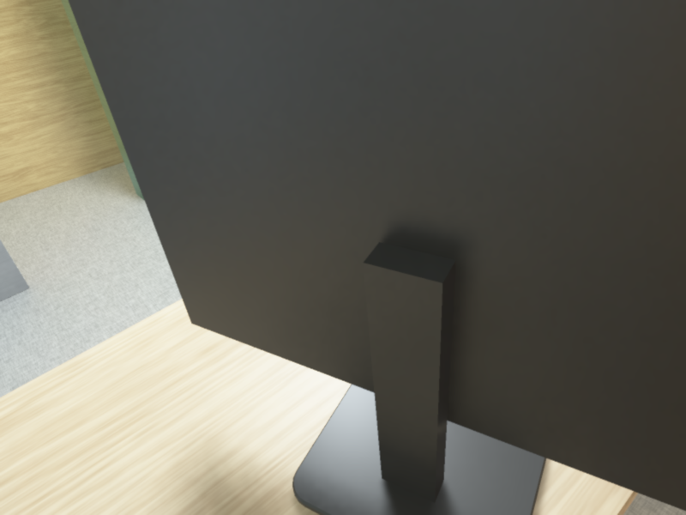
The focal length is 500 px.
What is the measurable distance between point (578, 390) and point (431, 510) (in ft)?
0.675

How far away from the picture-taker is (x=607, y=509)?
463mm

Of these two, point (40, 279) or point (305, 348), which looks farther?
point (40, 279)

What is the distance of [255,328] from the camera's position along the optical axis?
19.69 inches

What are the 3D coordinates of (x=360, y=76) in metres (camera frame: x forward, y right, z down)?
(0.286, 0.010, -0.103)

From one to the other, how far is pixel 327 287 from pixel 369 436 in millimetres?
211

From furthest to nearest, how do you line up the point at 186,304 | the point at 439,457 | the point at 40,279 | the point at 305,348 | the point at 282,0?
the point at 40,279 > the point at 186,304 > the point at 305,348 > the point at 439,457 > the point at 282,0

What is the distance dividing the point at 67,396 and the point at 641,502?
1.131 metres

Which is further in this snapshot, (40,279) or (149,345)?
(40,279)

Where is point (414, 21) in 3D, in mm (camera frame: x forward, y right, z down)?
(254, 36, -119)

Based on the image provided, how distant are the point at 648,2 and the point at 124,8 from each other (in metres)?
0.313

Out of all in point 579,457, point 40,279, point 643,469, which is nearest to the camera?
point 643,469

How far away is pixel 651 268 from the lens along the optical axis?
0.268 m

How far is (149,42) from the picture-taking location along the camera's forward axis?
1.147 ft

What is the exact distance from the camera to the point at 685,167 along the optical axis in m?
0.233

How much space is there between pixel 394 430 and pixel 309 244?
179 millimetres

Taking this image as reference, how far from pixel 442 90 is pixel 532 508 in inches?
15.42

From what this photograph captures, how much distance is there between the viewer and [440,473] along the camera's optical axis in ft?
1.515

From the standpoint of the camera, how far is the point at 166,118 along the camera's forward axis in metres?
0.386

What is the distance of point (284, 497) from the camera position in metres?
0.501

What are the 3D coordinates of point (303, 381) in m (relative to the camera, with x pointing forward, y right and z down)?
(0.614, -0.049, 0.151)

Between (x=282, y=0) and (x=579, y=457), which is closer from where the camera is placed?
(x=282, y=0)

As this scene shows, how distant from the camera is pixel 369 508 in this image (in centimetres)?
47.4
